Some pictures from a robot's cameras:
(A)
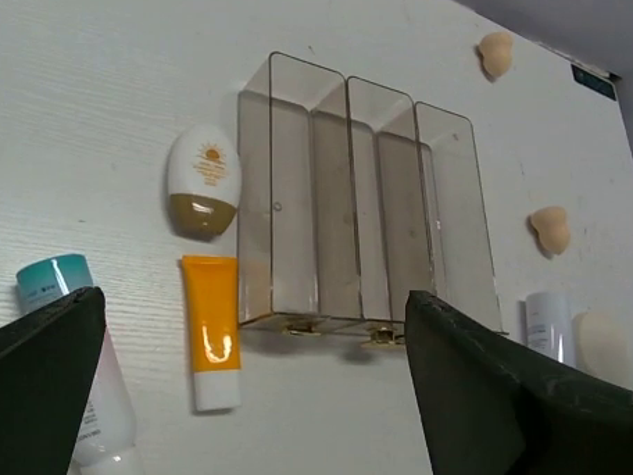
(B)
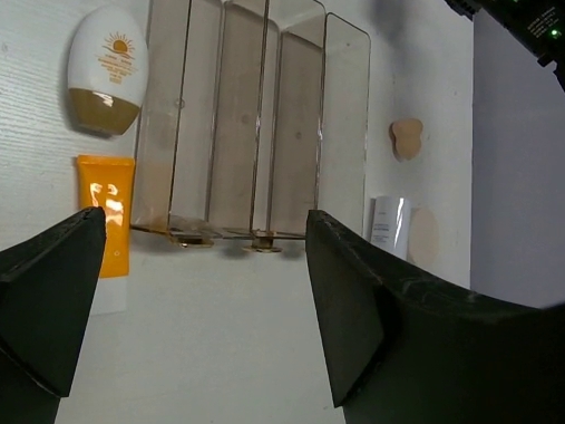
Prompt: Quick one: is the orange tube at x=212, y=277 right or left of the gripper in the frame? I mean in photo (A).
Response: left

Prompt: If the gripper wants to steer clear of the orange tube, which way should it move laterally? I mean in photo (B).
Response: right

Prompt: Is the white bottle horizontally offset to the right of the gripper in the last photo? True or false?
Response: false

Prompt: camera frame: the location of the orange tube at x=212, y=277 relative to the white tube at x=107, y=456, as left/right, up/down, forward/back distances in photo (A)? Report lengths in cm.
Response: 5.3 to the right, 10.1 up, 9.8 forward

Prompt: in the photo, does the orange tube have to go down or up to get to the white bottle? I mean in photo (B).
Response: up

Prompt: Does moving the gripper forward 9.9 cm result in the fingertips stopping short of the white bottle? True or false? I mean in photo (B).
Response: true

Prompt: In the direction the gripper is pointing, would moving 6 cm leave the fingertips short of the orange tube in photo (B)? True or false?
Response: true

